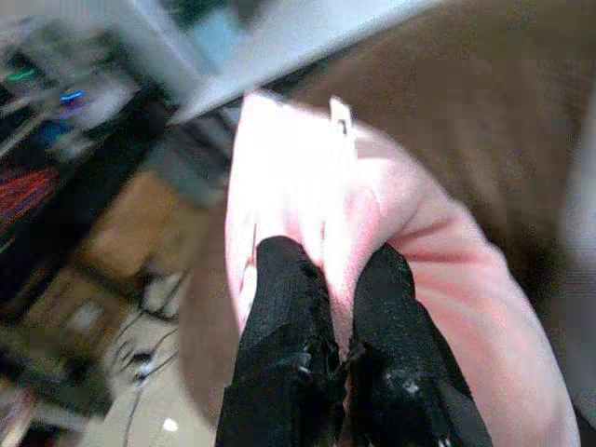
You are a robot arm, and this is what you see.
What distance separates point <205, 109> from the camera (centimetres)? It's roughly 79.0 centimetres from the lens.
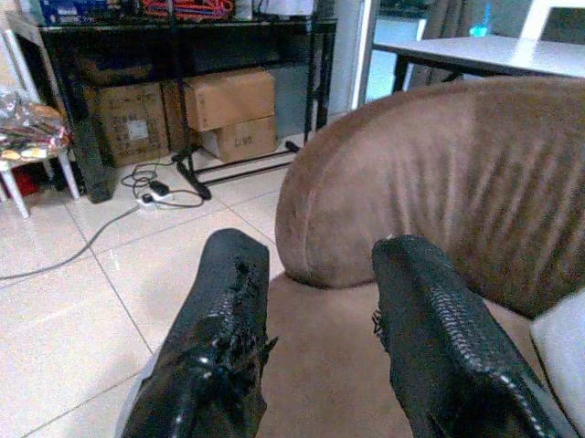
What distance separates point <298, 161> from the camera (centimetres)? It's roughly 63.5 centimetres from the lens.
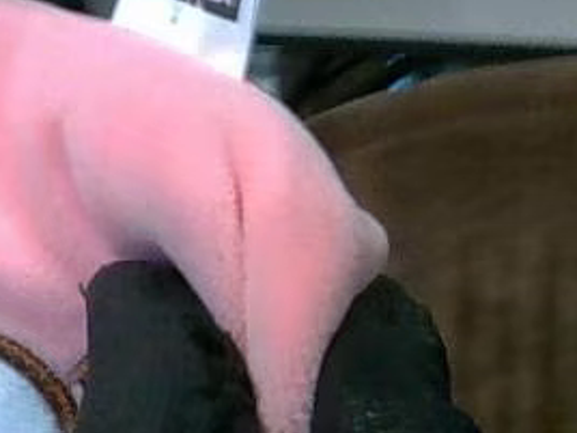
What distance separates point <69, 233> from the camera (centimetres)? It's roughly 10.1 centimetres from the lens.
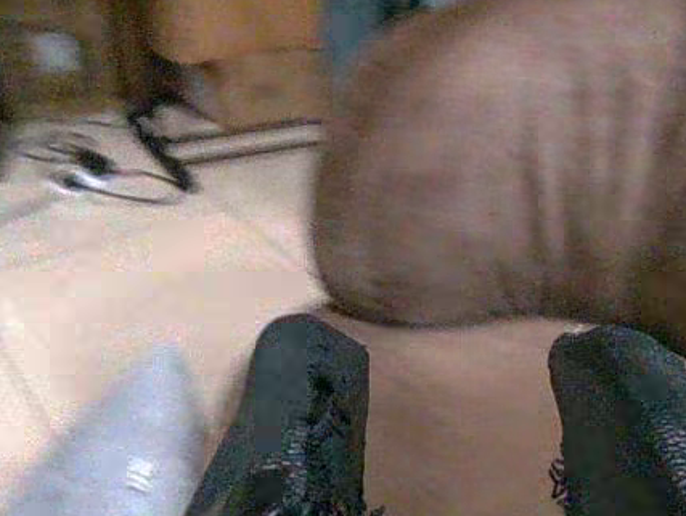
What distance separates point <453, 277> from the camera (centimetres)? It's roughly 60.5 centimetres from the lens.
